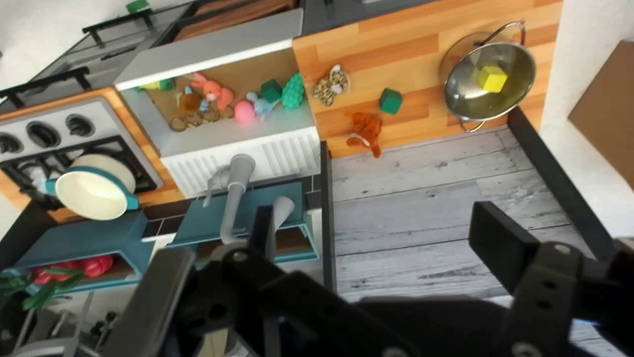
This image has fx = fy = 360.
Input: Which has the larger distance to the camera, the spot at pixel <442, 174> or the spot at pixel <67, 68>? Return JSON.
Output: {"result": "spot at pixel <67, 68>"}
Input: Depth estimate for the spot at pixel <347, 252>, please. [inches] Return JSON.
Output: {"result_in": 22.4}
Input: Compare the depth of the spot at pixel <33, 251> and the spot at pixel <485, 158>. Which is farther? Return JSON.
Output: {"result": "spot at pixel <33, 251>"}
Input: Depth to the spot at pixel <182, 255>, please. [inches] Return JSON.
Output: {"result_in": 4.4}
Input: How far does the spot at pixel <347, 252> sit from the spot at pixel <67, 68>? [inches] Return JSON.
Output: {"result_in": 26.1}
Input: The spot at pixel <591, 233> is how far from the camera? [inches] Return JSON.
Output: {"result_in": 17.9}
Input: How far do you reckon the spot at pixel <442, 174> is from the spot at pixel <33, 251>? [inches] Return JSON.
Output: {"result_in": 32.6}
